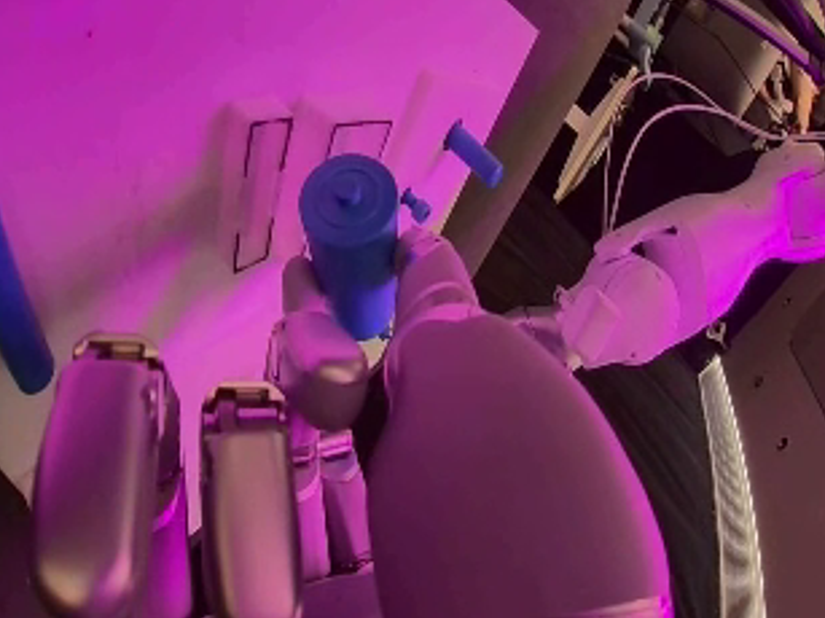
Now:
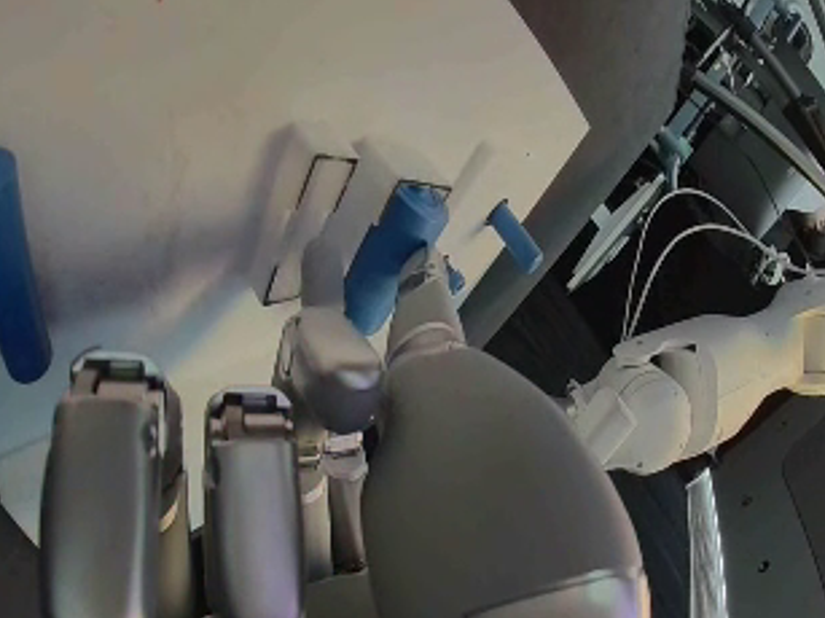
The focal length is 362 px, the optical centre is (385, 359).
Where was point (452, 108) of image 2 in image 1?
[382, 46]
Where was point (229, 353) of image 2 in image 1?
[211, 325]
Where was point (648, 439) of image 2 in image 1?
[637, 328]
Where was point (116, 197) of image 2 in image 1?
[85, 209]
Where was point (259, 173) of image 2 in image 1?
[207, 153]
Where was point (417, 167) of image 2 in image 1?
[355, 109]
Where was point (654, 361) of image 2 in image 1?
[635, 250]
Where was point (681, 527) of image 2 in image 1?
[695, 416]
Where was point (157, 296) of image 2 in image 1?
[137, 287]
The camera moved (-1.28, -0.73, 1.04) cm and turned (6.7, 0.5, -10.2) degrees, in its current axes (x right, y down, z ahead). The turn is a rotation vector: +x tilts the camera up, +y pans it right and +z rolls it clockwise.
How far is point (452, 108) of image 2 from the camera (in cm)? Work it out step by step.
Match in image 1: (382, 46)
Lens distortion: too large to triangulate
Depth by eye ≈ 13.8 cm
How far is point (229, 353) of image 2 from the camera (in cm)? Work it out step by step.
Match in image 1: (211, 325)
Lens distortion: too large to triangulate
Depth by eye ≈ 15.8 cm
